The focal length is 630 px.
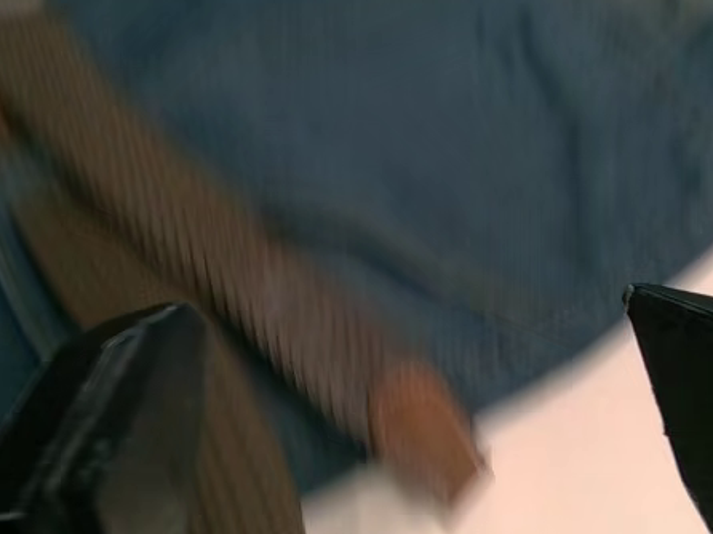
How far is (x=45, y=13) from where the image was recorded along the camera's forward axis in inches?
6.61

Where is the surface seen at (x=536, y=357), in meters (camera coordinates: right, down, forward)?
(0.051, 0.025, 0.175)

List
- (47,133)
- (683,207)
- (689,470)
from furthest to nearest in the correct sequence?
1. (683,207)
2. (47,133)
3. (689,470)

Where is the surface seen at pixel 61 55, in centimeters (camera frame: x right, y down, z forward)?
(-7.5, -5.4, 16.1)

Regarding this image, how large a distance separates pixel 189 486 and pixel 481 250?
0.418 ft

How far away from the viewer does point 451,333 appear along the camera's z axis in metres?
0.172

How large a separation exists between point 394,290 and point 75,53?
0.104 meters

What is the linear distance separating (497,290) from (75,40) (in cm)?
13.7

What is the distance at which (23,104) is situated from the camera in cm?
15.2

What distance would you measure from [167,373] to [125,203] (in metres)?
0.082

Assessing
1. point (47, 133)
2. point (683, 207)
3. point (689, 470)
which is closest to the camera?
point (689, 470)

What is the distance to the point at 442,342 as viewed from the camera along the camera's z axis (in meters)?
0.169

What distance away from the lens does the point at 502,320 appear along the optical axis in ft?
0.589

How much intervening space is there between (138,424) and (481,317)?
12.7 centimetres

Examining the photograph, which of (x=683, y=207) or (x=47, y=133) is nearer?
(x=47, y=133)

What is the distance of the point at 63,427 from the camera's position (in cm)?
6.2

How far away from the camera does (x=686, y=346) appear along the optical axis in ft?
0.276

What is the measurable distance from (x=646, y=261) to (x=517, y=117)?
0.065m

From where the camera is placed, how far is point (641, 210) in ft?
0.702

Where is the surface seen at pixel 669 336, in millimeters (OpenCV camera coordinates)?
(46, 10, 90)

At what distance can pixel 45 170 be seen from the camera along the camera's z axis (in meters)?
0.159

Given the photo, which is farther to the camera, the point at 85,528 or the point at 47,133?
the point at 47,133

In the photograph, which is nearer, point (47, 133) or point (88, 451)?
point (88, 451)
